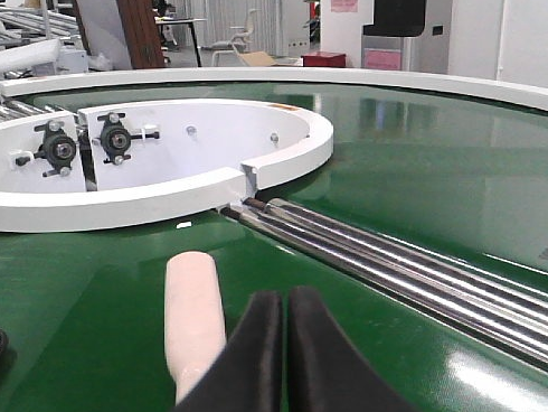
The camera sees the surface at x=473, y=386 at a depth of 37.0 cm.
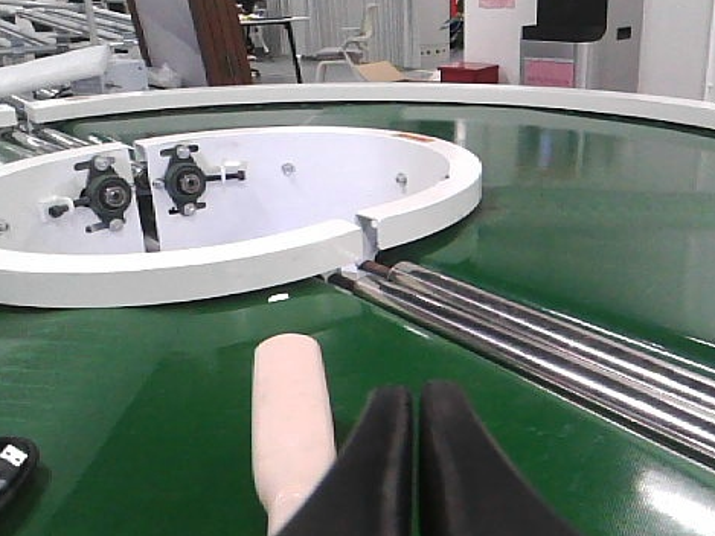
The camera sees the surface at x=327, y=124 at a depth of 145.7 cm.
